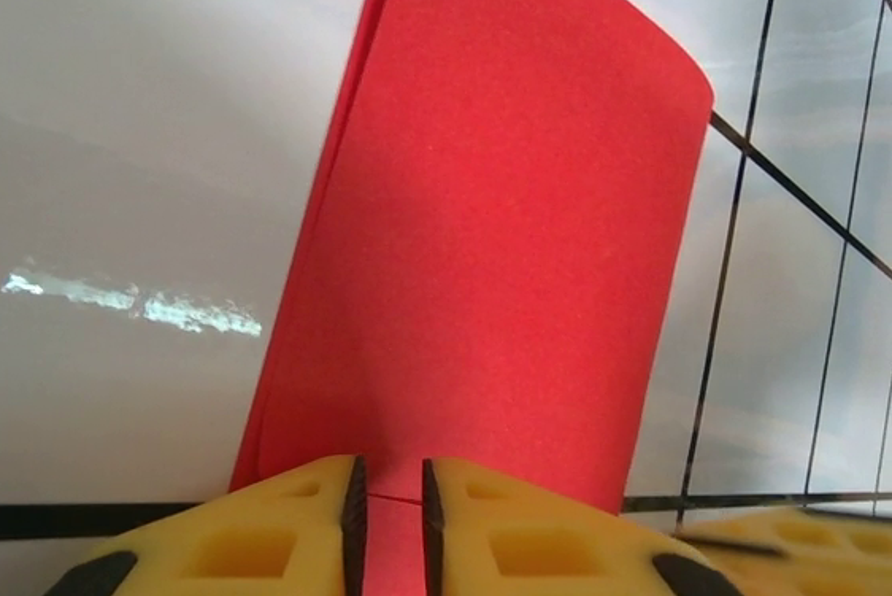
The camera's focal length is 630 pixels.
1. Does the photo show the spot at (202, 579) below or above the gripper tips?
below
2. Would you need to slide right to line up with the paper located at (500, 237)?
yes
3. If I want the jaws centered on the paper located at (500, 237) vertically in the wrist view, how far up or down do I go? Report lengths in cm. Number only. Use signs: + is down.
-2.4
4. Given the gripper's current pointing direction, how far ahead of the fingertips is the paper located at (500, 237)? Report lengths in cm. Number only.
3.6
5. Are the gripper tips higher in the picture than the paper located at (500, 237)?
no
